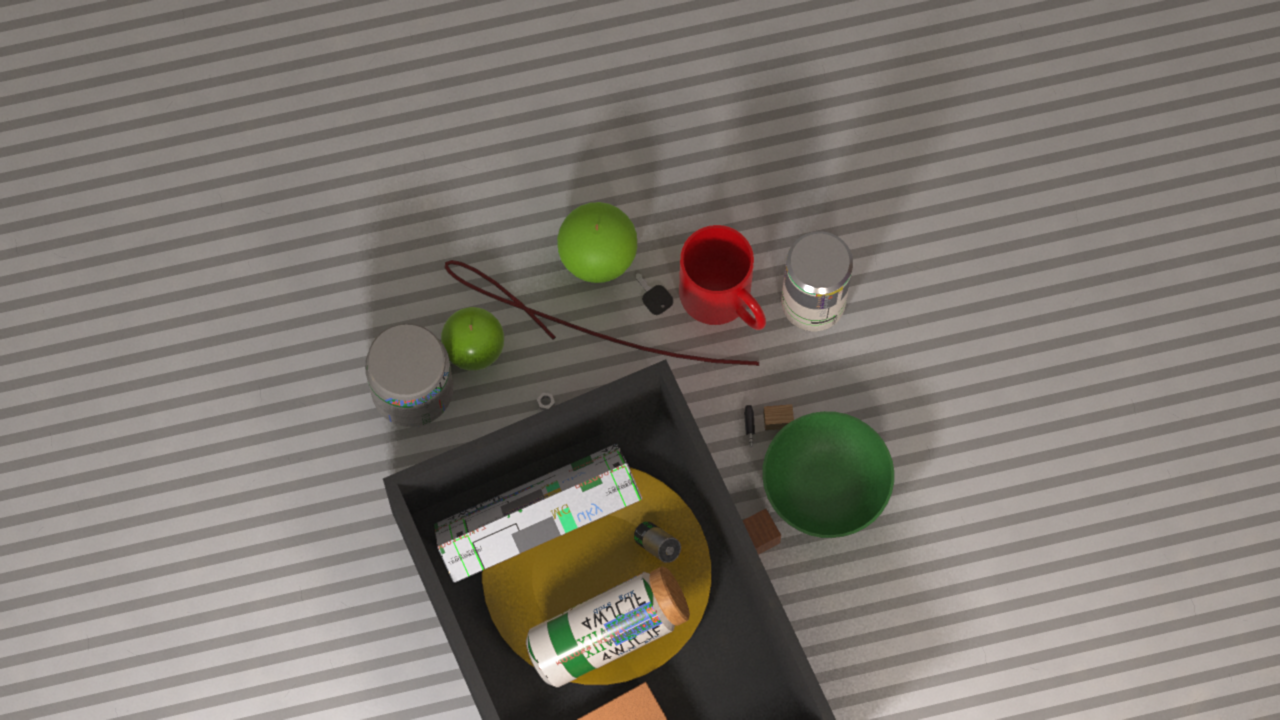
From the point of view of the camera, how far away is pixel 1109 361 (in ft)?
10.253

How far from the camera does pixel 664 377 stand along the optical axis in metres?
2.992

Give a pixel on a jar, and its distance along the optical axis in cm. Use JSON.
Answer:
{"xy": [607, 626], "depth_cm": 292.9}

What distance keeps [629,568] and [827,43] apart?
2.002 feet

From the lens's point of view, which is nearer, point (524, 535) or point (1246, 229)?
point (524, 535)

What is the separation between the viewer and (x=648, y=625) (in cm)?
292.6

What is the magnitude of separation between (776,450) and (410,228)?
1.477 ft

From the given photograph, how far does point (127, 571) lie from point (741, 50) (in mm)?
838

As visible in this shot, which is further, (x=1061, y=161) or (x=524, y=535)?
(x=1061, y=161)

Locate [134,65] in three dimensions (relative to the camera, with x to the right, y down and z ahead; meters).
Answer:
(-0.532, -0.310, 3.228)

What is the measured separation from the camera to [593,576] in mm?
3045

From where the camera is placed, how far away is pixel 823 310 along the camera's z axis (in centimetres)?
307.1

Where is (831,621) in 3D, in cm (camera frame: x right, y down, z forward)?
(19.0, 25.9, 303.8)

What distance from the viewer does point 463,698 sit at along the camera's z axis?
3013 mm

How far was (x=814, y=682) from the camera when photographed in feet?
9.501

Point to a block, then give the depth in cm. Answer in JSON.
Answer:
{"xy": [777, 416], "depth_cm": 308.4}

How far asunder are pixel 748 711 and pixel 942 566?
245mm

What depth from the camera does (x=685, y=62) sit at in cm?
323.0
